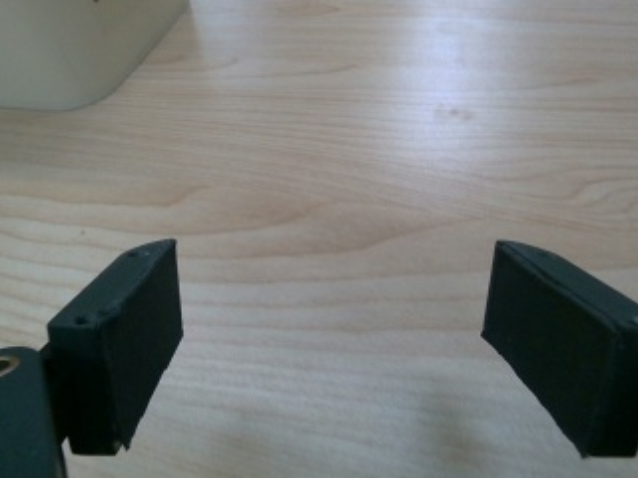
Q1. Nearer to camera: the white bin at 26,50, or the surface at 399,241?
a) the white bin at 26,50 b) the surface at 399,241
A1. b

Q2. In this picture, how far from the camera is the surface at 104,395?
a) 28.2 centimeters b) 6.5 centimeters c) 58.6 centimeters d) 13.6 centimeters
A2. b

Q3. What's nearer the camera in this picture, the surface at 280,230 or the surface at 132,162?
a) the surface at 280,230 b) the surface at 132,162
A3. a

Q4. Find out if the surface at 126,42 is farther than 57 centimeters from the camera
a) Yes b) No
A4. b

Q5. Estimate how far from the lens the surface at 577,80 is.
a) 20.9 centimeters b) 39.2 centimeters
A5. a

